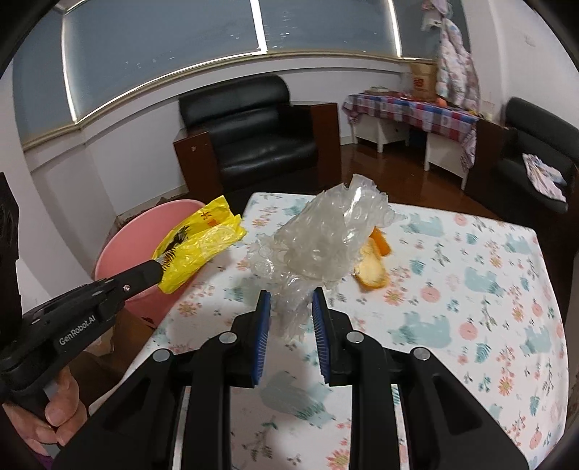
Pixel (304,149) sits 44.4 inches from the camera.
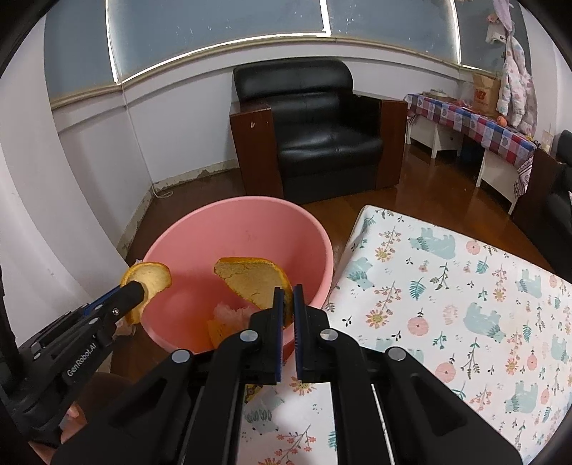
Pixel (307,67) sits 44.7 inches from the camera.
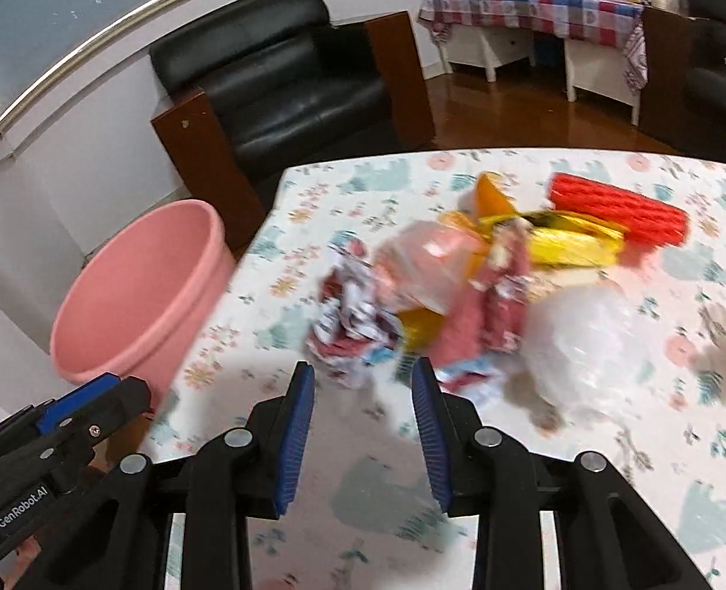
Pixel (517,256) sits 5.6 inches from the camera.
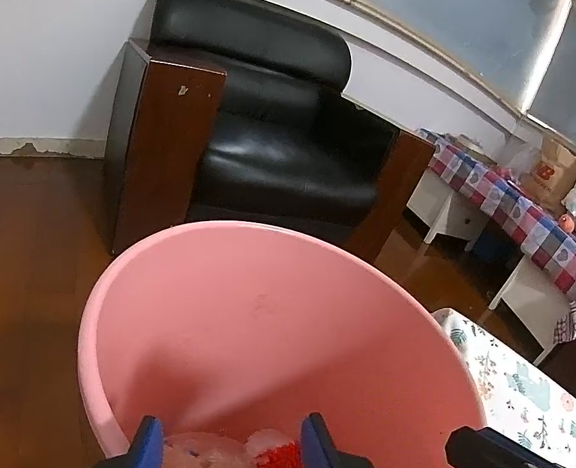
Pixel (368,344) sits 10.9 inches from the camera.
